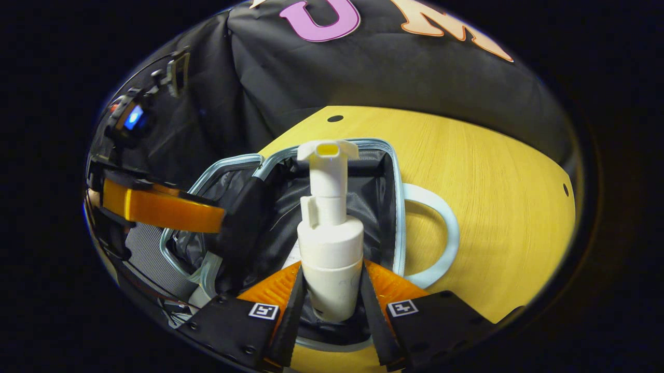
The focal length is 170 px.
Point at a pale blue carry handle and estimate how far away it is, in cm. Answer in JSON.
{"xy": [440, 233], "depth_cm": 21.7}
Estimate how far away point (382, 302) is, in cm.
7.0
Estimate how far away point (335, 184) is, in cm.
9.1
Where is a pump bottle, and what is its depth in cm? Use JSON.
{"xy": [330, 244], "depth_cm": 8.8}
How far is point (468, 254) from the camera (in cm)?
17.9
